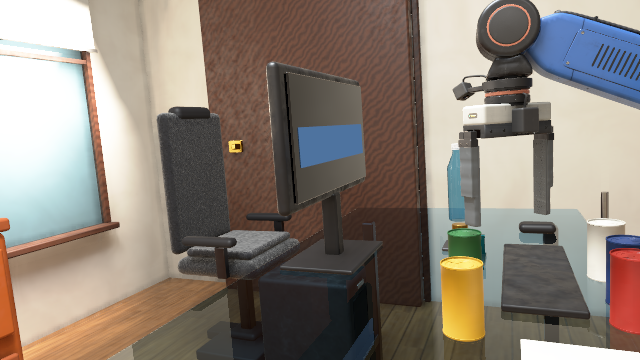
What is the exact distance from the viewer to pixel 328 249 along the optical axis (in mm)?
1189

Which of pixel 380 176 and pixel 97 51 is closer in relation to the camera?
pixel 380 176

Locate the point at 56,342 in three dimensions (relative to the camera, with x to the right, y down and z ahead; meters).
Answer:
(-1.497, 0.923, 2.477)

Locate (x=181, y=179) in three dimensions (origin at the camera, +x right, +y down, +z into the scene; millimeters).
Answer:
(-657, -2, 2068)

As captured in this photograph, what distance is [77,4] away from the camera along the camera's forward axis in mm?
2682

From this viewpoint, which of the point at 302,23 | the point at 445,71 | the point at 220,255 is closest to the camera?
the point at 220,255

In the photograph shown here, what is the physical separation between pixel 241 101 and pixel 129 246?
134.1 cm

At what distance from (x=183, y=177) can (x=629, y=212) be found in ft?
7.318

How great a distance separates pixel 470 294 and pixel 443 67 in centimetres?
201.6

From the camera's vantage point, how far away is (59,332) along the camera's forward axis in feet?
8.560

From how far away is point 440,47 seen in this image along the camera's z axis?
2463 millimetres

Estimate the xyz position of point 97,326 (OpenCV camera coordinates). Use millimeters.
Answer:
(-1355, 892, 2656)

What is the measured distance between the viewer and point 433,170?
2569 millimetres

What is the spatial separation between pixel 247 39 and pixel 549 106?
242.9 cm

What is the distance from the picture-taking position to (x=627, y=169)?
2.189 meters

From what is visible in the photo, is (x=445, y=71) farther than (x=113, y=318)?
No

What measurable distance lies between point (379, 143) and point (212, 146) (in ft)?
3.120

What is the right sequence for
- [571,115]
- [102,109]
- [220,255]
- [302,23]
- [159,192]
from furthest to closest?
[159,192], [102,109], [302,23], [571,115], [220,255]

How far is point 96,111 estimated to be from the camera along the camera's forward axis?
282.0cm

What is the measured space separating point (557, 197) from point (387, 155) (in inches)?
36.67

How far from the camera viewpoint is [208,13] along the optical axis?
9.503 ft

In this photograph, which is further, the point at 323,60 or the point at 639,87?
the point at 323,60

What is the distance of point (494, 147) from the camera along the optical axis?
7.941 feet
